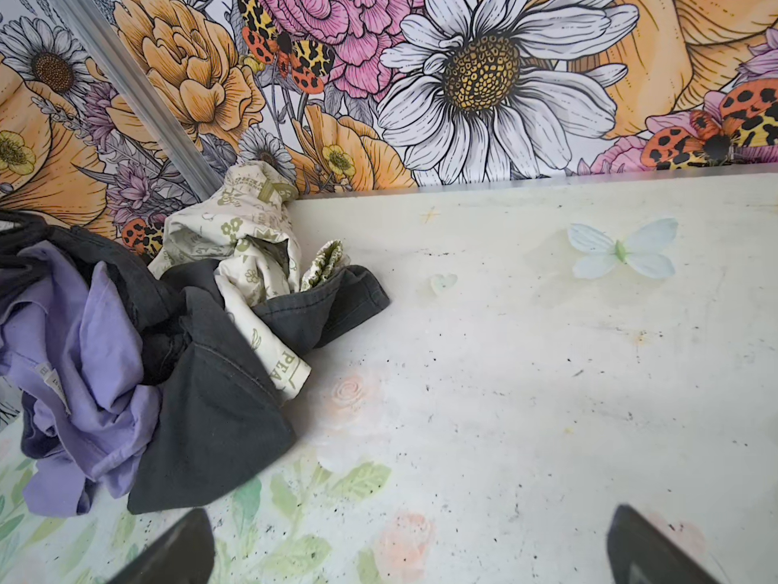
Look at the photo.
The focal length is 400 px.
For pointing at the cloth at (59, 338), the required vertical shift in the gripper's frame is down.
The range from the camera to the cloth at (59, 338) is 37 cm.
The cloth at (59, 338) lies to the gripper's left.
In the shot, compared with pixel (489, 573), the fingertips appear higher.
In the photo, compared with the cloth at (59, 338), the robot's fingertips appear lower.
